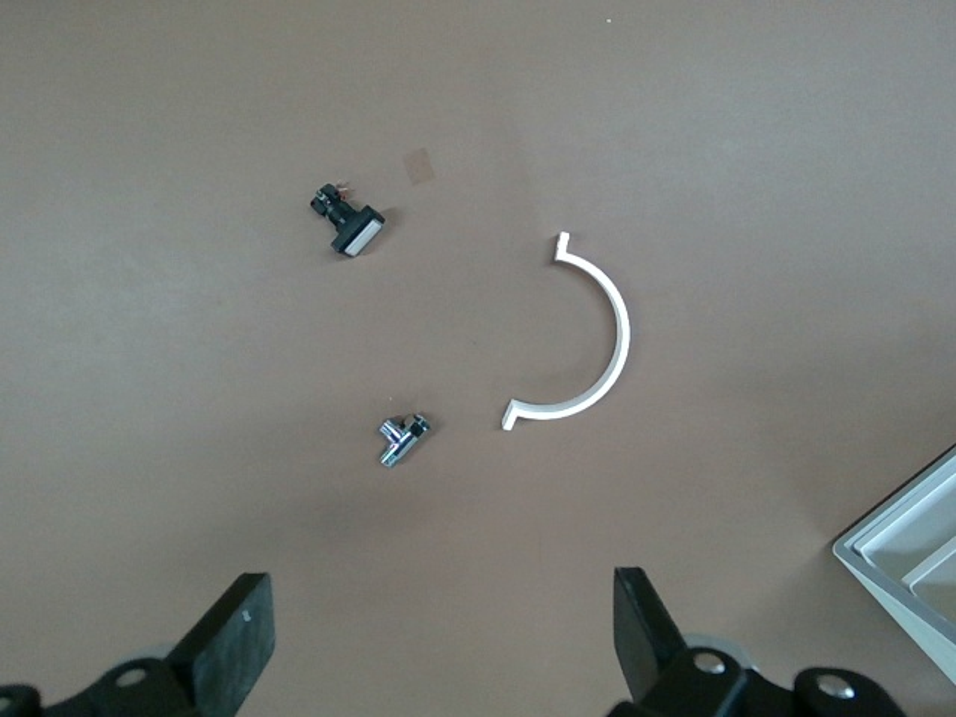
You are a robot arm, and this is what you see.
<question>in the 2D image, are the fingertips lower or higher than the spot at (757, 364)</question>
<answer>Lower</answer>
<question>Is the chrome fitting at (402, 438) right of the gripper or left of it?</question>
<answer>left</answer>
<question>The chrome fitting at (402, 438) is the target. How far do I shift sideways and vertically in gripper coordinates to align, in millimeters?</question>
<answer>left: 68; down: 44</answer>
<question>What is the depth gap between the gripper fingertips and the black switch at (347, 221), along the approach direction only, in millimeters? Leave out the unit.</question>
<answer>379</answer>
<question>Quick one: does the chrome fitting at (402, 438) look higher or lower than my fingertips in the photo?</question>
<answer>Higher</answer>
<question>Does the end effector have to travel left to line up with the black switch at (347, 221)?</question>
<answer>Yep</answer>
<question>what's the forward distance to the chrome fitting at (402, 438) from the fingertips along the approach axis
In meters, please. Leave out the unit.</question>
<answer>0.395</answer>
